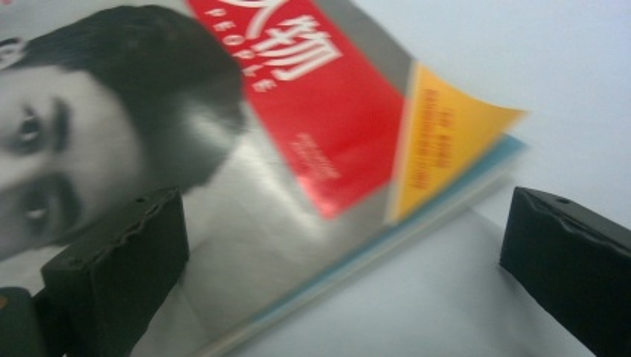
[INFO] spatial distance the magazine @ column 223, row 149 to the point at column 323, row 20: 3.0 inches
[INFO] the point at column 429, row 307/the magazine @ column 223, row 149 farther from lens: the magazine @ column 223, row 149
[INFO] 3D distance between the point at column 149, row 244 and the point at column 429, row 307: 2.9 inches
[INFO] nearest to cam (the point at column 411, row 255|the point at column 64, row 153): the point at column 411, row 255
[INFO] real distance the point at column 478, row 159 to the point at column 411, row 255: 1.7 inches
[INFO] the point at column 478, row 159 depth: 4.3 inches
[INFO] the point at column 225, row 153 z-depth: 4.5 inches
[INFO] est. distance the point at column 225, row 153 to the point at column 64, row 153: 2.4 inches
